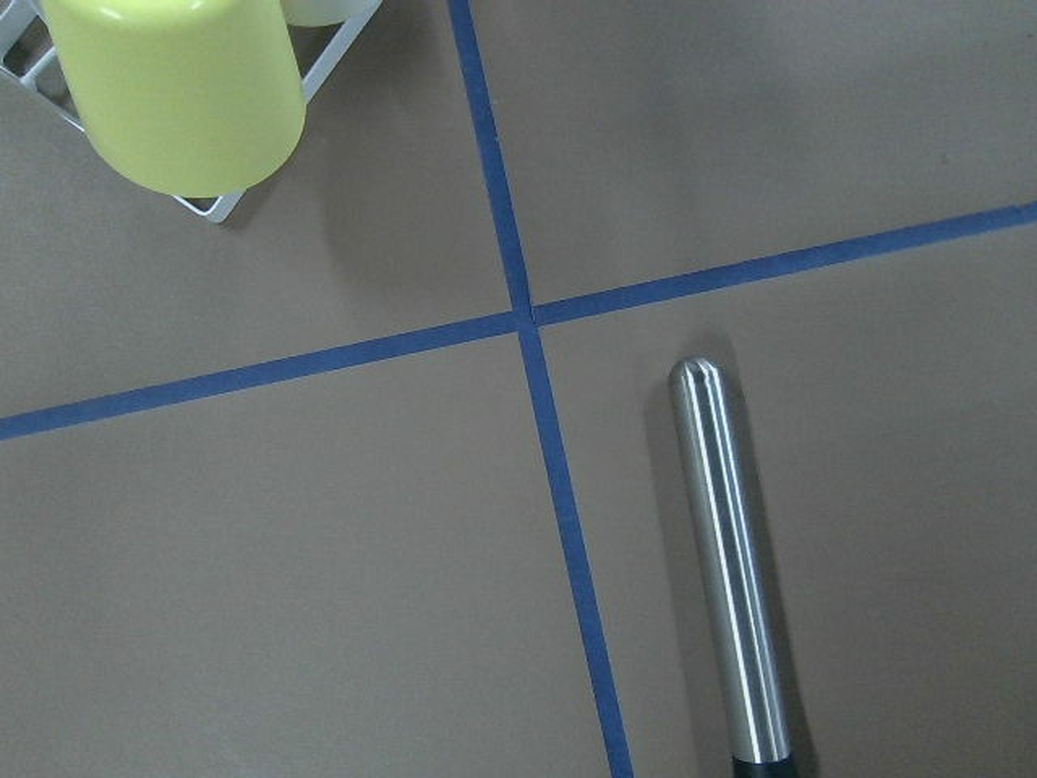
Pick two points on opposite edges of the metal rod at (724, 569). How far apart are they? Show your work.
Actual span ≈ 2.4 cm
Endpoints: (701, 573), (755, 564)
Span in pixels = √((755 - 701)² + (573 - 564)²) = 55 px
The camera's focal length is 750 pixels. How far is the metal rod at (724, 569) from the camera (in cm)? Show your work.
Depth = focal length × actual span / span in pixels = 750 × 2.4 / 55 = 32.7 cm
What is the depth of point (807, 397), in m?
0.345
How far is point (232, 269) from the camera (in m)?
0.346
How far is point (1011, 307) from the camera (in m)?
0.346
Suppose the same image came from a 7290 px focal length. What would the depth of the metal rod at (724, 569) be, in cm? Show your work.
Depth = focal length × actual span / span in pixels = 7290 × 2.4 / 55 = 318.1 cm
